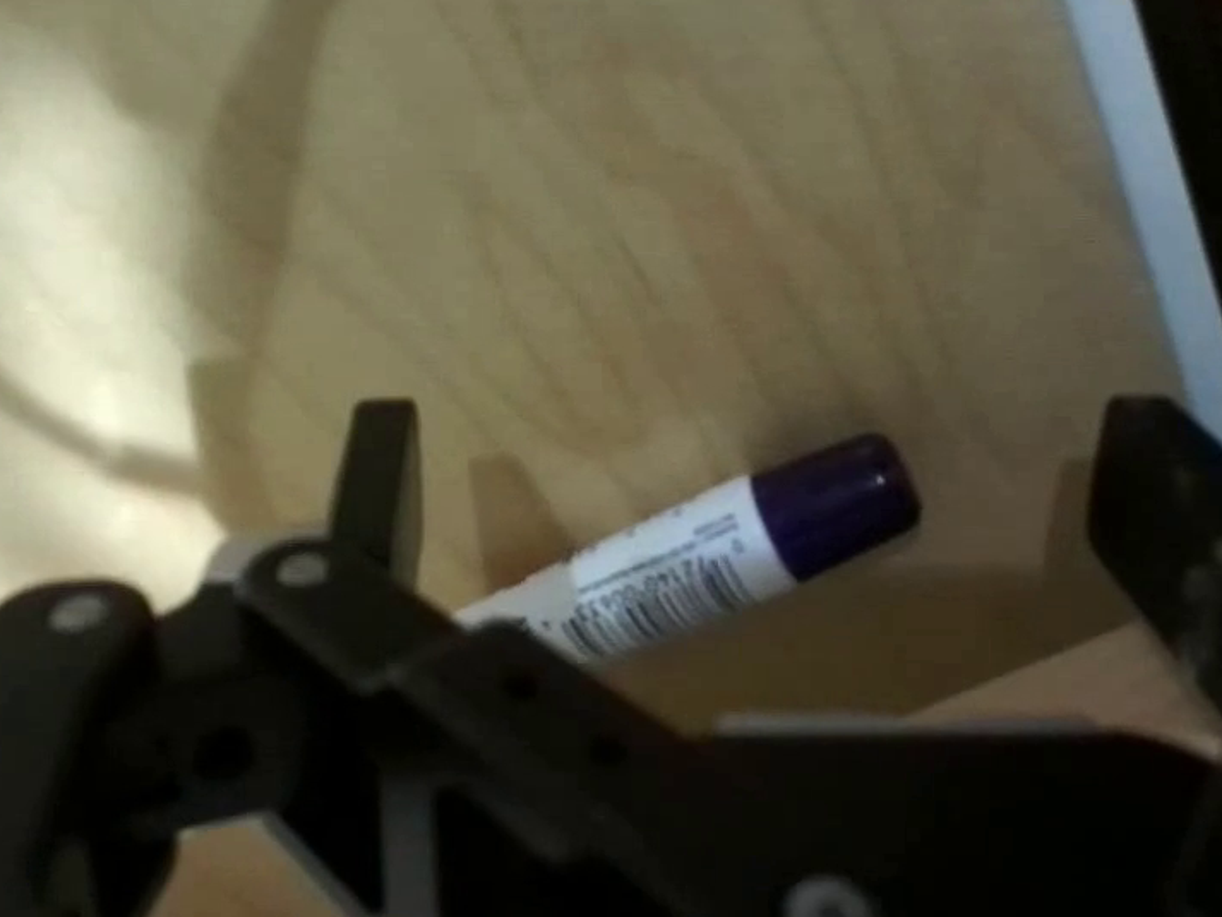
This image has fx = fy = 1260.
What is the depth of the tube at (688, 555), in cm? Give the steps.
Physical size: about 1.8 cm
Edge pixels: (670, 510), (715, 619)
Size in the image = sqrt((715 - 670)^2 + (619 - 510)^2) = 118 px
Distance from the camera = focal length * physical size / size in the image = 1260 * 1.8 / 118 = 19.2 cm
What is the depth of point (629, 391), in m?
0.193
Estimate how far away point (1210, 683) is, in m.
0.135
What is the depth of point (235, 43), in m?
0.161
